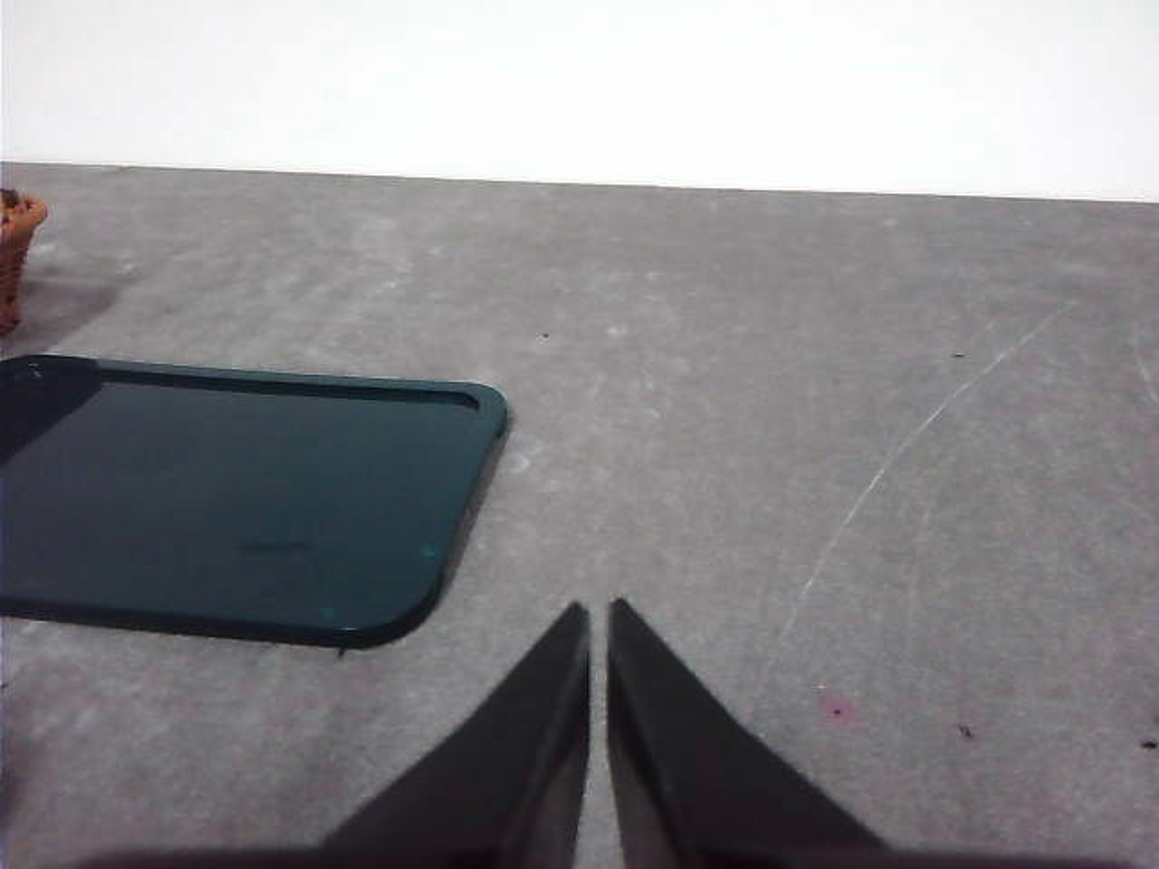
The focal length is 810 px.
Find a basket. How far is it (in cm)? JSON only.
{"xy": [26, 212], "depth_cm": 44.6}
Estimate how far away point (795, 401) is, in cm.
40.6
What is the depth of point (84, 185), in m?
0.694
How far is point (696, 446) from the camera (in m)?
0.373
